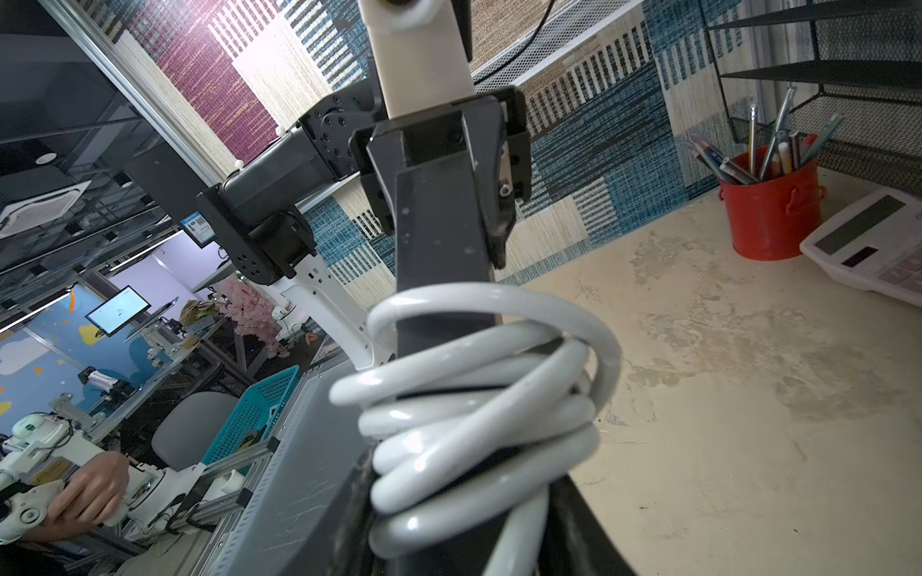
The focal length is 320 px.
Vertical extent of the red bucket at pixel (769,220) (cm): 10.5
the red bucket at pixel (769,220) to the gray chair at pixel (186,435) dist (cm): 156.3
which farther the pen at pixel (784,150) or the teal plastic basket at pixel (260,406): teal plastic basket
